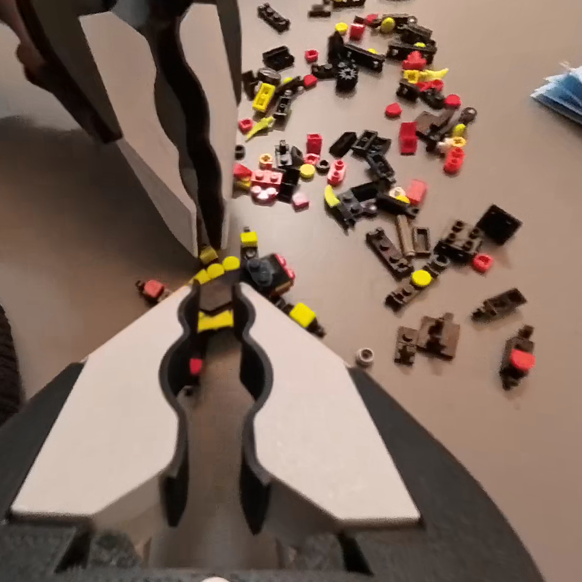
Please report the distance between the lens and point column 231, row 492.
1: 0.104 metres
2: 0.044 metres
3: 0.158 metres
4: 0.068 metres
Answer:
3
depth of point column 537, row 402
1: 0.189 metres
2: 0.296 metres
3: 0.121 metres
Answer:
1
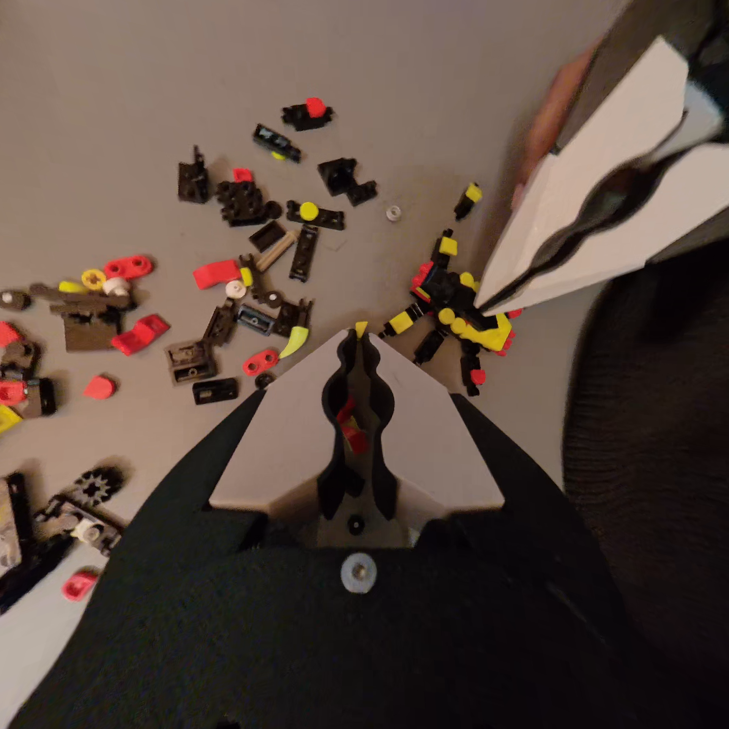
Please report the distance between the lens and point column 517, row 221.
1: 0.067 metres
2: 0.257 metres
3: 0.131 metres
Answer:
3
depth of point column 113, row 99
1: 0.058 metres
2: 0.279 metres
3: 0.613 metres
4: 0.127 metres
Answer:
4
